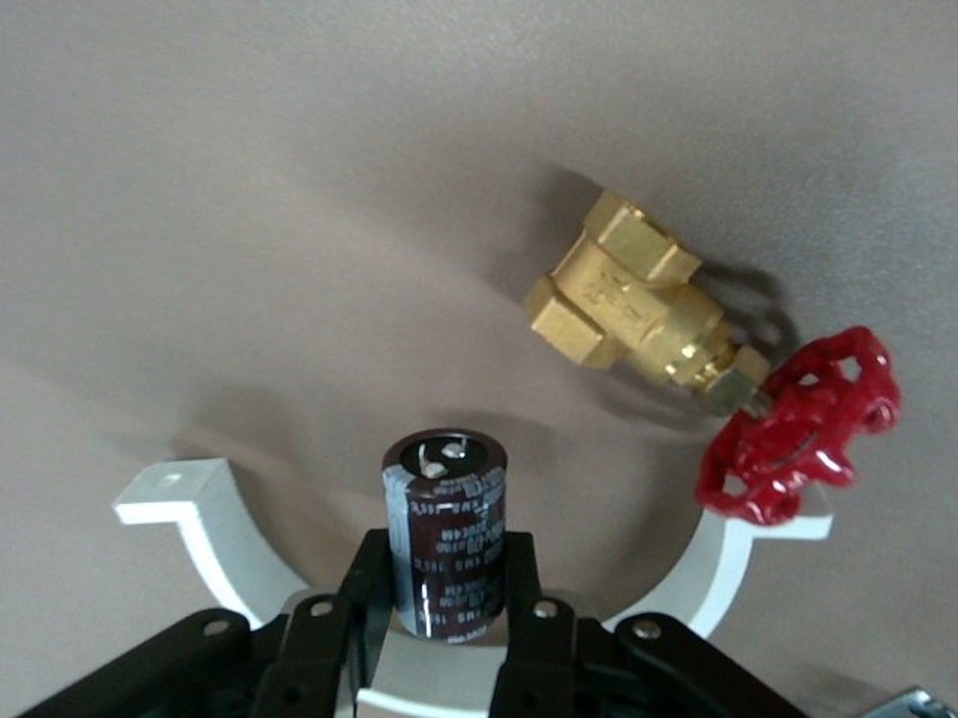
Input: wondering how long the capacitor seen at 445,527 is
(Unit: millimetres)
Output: 53 millimetres
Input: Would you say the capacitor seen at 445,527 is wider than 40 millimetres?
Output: no
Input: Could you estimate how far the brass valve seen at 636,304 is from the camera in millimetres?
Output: 127 millimetres
